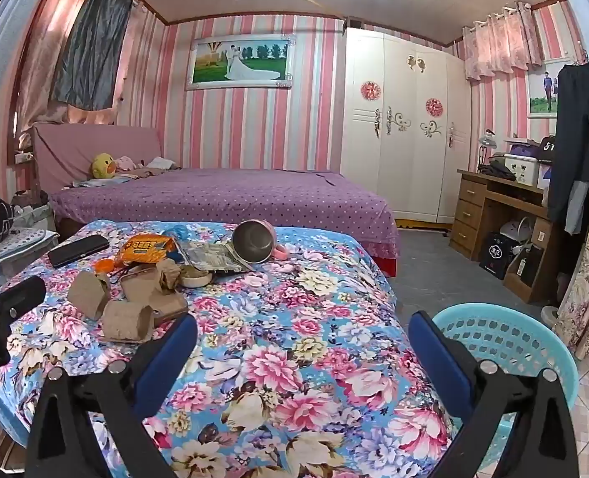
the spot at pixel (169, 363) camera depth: 7.9 cm
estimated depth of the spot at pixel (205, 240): 53.0 cm
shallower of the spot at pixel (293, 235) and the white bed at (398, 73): no white bed in view
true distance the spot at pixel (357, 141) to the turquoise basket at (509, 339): 237.3 cm
